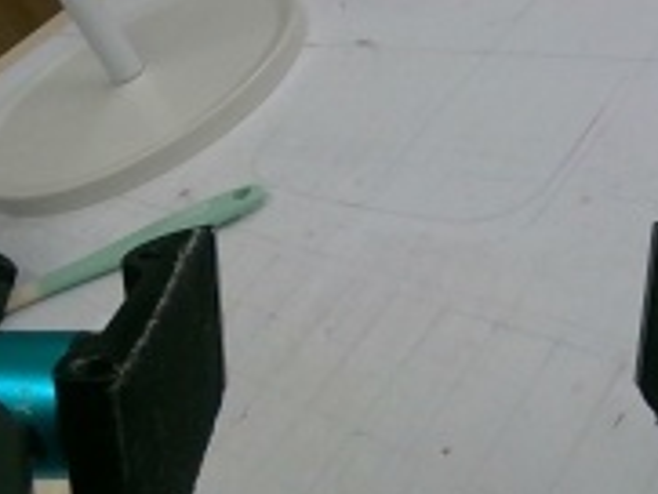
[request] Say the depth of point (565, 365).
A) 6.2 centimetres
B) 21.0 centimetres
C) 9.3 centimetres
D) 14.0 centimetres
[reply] B
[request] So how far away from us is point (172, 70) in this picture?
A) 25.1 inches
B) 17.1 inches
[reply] B
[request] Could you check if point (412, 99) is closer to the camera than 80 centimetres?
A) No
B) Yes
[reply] B
